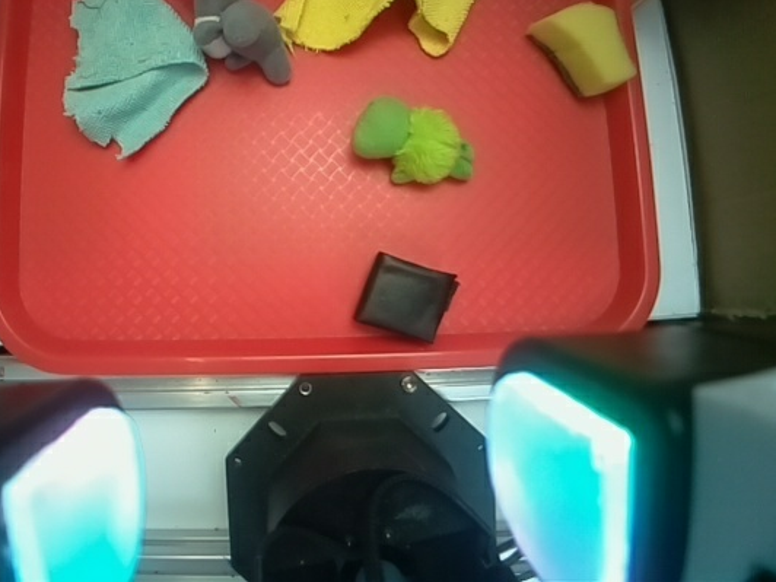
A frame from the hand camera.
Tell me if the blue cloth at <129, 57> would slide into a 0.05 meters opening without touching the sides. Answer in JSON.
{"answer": false}
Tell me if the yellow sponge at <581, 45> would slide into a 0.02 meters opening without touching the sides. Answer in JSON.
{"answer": false}
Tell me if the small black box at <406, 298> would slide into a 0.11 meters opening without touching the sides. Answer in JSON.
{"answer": true}
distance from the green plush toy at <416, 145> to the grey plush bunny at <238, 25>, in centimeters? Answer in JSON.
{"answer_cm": 11.9}
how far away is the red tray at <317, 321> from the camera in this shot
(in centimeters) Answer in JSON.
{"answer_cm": 28.8}
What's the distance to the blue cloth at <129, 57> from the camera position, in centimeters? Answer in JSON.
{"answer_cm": 29.8}
